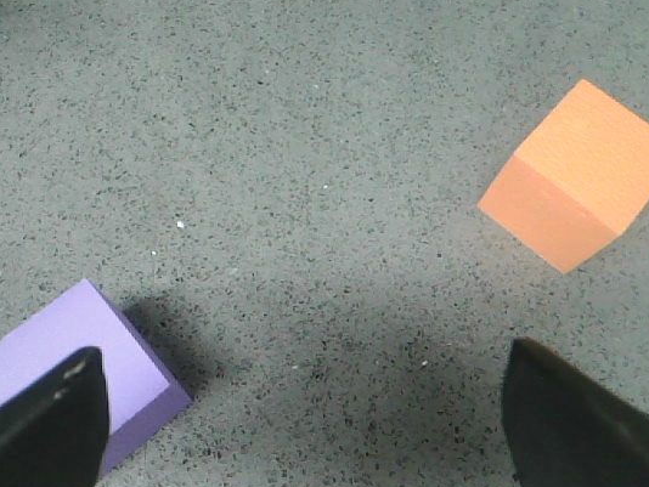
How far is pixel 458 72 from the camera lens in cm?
37.3

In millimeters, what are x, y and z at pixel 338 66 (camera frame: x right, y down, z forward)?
(9, -110, 369)

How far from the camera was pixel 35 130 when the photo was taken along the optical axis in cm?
34.0

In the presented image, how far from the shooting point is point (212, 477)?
0.285 m

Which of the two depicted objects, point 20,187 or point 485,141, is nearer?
point 20,187

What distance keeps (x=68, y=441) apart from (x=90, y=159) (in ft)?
0.878

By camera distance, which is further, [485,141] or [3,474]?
[485,141]

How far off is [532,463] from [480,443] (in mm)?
204

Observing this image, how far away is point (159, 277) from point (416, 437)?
6.04 inches

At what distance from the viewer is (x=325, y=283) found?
320 mm

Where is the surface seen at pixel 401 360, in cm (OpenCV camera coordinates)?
(3.9, 5.9, 30.9)

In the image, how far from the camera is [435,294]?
1.059 ft

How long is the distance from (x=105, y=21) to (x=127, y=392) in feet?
0.805

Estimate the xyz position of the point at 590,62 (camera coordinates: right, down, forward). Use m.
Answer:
(0.167, -0.114, 0.382)

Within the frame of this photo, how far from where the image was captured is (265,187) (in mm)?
338

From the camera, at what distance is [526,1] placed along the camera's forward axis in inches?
15.58

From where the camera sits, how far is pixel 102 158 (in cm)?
33.7

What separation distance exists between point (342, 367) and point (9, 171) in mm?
213

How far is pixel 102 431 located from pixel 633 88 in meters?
0.376

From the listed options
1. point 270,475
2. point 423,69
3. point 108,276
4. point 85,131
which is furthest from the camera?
point 423,69

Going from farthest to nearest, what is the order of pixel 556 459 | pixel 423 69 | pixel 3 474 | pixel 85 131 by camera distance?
pixel 423 69 → pixel 85 131 → pixel 556 459 → pixel 3 474

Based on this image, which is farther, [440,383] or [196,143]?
[196,143]

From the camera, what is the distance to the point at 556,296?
0.326 meters
